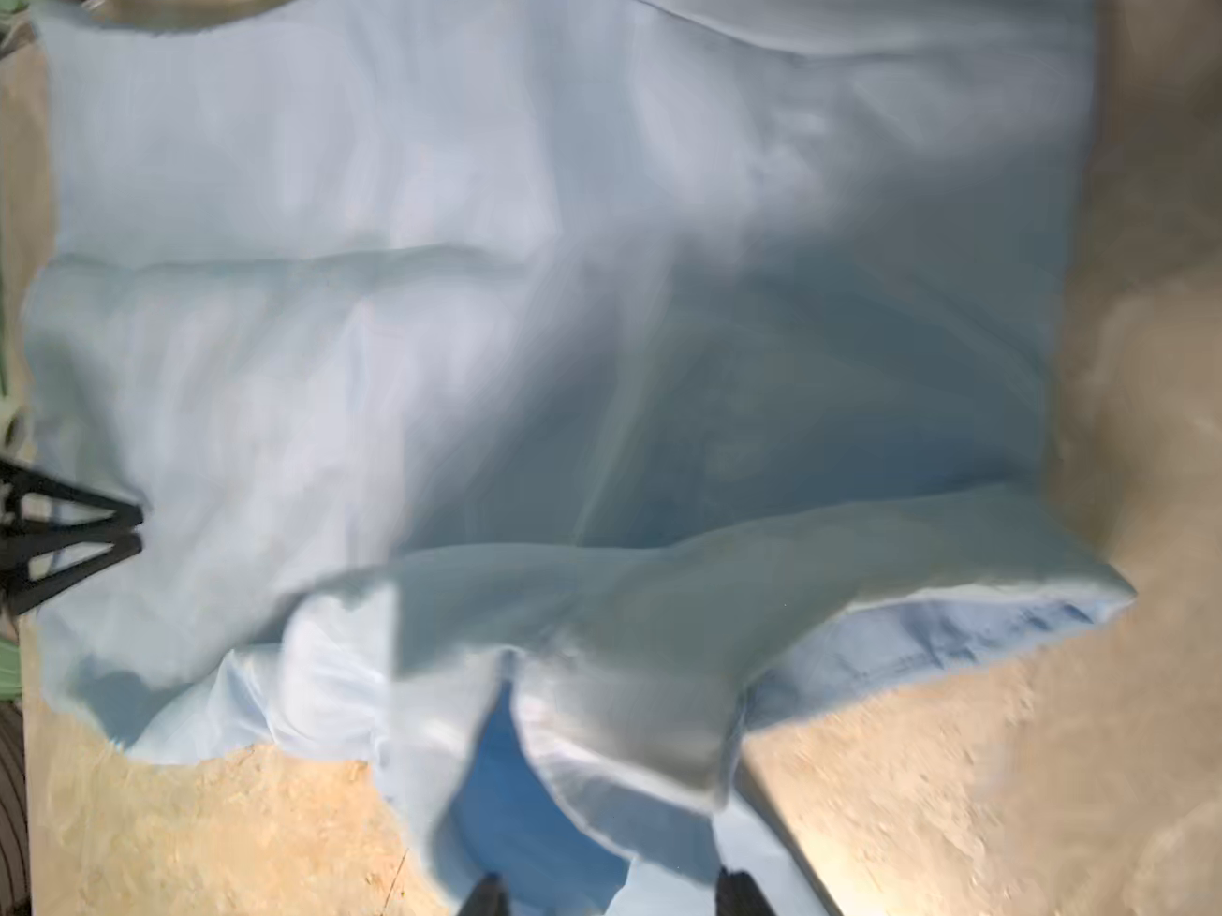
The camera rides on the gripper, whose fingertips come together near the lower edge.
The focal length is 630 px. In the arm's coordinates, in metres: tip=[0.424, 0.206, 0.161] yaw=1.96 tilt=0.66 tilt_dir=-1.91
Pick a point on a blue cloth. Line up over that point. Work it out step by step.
Blue cloth: pixel (537, 318)
Going straight down, the gripper lands at: (812, 677)
Error right in the image ≈ -0.115 m
Error up in the image ≈ 0.135 m
Image right, in the arm's axes = (cos(yaw), sin(yaw)) = (cos(1.96), sin(1.96)) = (-0.379, 0.925)
Image up, in the arm's axes = (-sin(yaw), cos(yaw)) = (-0.925, -0.379)
Move = error right × image right + error up × image up = -0.115 × (-0.379, 0.925) + 0.135 × (-0.925, -0.379) = (-0.081, -0.158) m
Goal = tip + move = (0.424, 0.206) + (-0.081, -0.158) = (0.343, 0.048) m
Length of the move = √((-0.081)² + (-0.158)²) = 0.178 m
Already lined up (within 0.02 m)? 0.178 ≥ 0.02, so no
